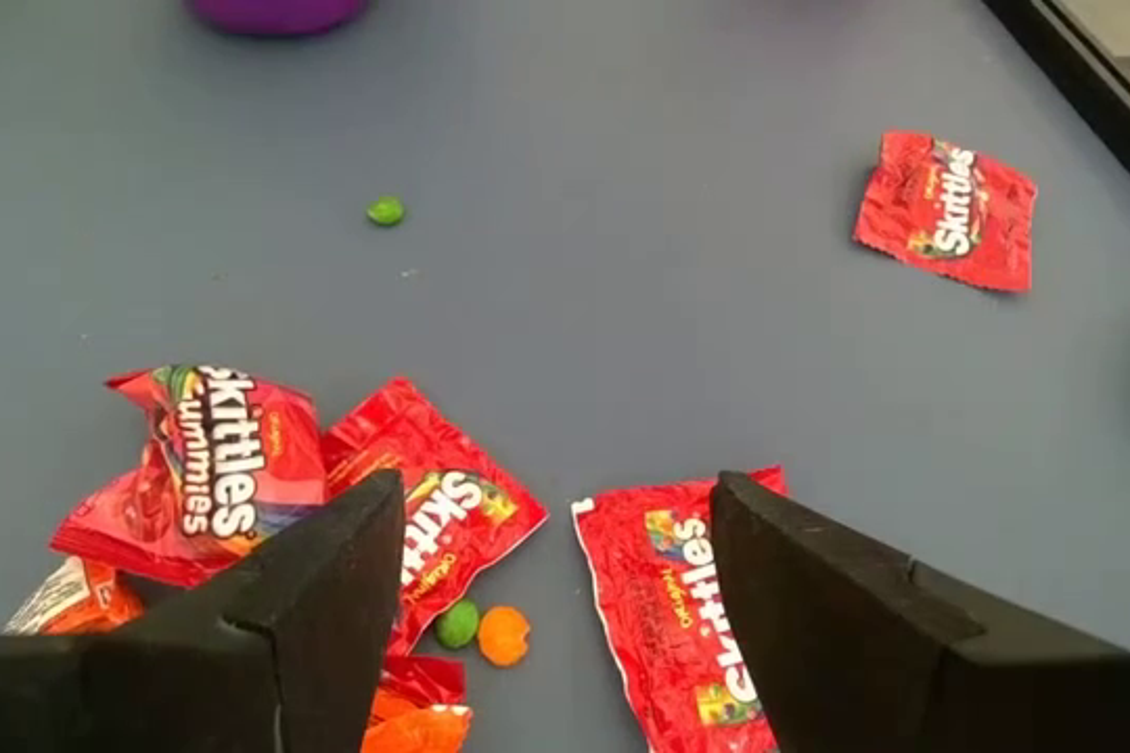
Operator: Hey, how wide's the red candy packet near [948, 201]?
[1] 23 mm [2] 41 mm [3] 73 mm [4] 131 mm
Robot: [3]
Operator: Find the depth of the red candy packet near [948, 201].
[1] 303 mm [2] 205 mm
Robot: [1]
